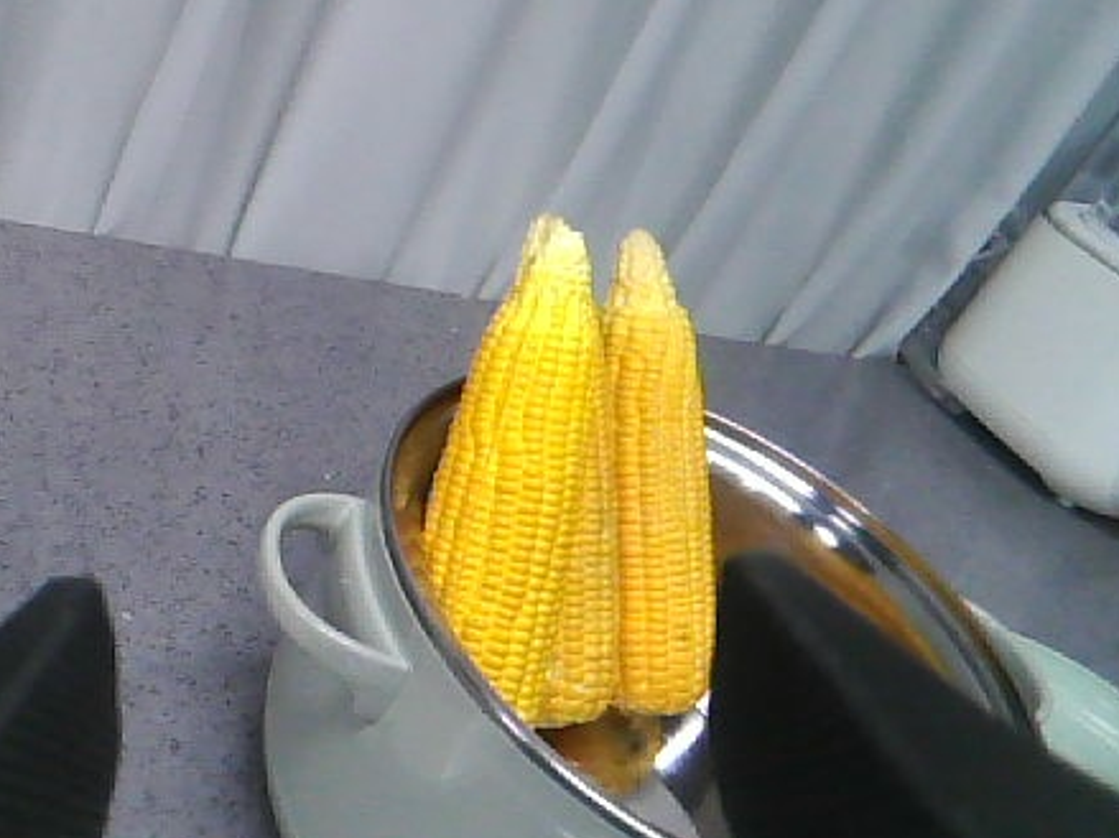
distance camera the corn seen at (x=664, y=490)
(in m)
The camera is 0.468 m from the corn seen at (x=664, y=490).

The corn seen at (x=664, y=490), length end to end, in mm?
Roughly 179 mm.

